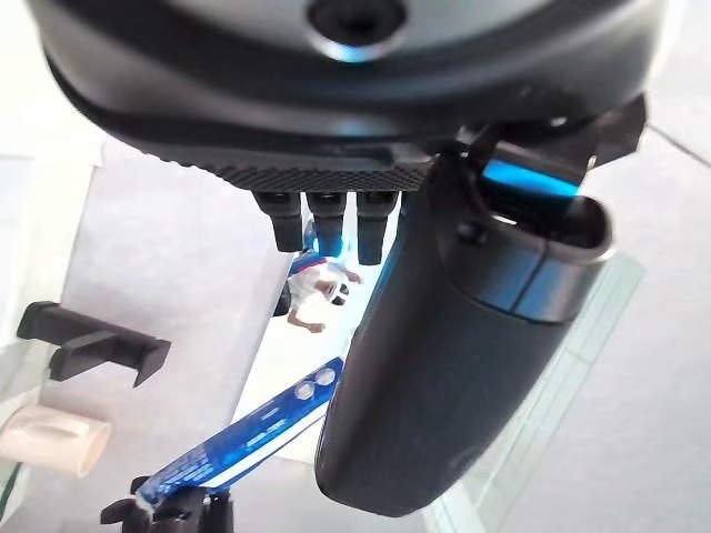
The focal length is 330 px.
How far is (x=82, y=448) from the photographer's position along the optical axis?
0.492 meters

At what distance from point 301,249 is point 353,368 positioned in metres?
0.112

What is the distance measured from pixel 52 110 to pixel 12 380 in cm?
38.4

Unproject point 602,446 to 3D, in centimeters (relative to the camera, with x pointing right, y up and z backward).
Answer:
(52.1, -36.2, -72.2)

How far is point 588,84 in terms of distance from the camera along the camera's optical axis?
48mm

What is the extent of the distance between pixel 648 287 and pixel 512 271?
75.8 centimetres

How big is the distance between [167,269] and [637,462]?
1.022 metres

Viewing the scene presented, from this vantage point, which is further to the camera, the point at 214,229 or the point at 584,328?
the point at 584,328

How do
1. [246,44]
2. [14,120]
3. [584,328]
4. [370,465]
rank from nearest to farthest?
[246,44]
[370,465]
[14,120]
[584,328]

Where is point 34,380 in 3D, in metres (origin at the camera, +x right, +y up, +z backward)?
(-0.471, -0.150, -0.486)

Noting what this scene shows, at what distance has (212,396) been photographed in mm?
537

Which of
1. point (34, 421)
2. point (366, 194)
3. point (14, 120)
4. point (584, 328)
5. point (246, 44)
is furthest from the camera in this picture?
point (584, 328)

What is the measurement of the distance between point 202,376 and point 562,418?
2.261ft

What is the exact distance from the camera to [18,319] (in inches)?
17.08

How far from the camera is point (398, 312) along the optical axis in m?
0.064

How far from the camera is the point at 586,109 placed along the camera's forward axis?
0.050 m

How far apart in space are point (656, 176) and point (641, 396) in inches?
17.67

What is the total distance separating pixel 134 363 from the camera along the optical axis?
0.449 meters

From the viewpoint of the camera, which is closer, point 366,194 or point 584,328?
point 366,194

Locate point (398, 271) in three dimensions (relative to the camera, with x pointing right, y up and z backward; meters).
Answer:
(0.008, 0.001, -0.064)

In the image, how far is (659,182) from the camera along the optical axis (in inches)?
21.68

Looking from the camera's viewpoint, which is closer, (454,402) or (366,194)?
(454,402)

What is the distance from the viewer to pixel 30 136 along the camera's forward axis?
13.45 inches
